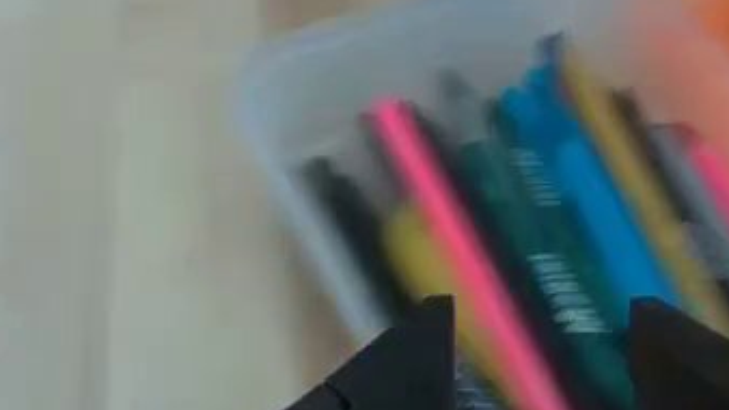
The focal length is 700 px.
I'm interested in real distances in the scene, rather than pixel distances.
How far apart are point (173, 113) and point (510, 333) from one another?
0.377 feet

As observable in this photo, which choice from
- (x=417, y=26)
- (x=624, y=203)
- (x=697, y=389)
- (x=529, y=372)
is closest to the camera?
(x=697, y=389)

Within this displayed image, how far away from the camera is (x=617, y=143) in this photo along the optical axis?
0.192 meters

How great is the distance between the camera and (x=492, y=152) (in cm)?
19.5

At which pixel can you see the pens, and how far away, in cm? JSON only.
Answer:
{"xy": [553, 277], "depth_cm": 17.1}

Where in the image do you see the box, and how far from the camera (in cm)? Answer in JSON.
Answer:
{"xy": [303, 91], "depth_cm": 21.8}

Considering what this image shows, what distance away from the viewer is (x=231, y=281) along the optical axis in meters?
0.183

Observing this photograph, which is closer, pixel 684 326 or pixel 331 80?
pixel 684 326

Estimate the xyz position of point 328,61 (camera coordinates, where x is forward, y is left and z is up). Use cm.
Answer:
(22.6, 1.0, 4.5)

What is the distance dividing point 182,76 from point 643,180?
0.452ft

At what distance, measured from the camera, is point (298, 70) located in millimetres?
223

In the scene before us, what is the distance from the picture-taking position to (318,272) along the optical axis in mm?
185

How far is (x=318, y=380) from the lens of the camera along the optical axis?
0.556 ft

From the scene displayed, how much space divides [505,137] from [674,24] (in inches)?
3.88

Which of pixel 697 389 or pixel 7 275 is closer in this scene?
pixel 697 389

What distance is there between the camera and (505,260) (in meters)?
0.177

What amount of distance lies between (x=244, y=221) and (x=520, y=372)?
82 millimetres

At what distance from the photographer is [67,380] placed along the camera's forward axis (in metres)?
0.168

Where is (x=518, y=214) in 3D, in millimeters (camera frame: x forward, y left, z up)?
(182, -41, -3)
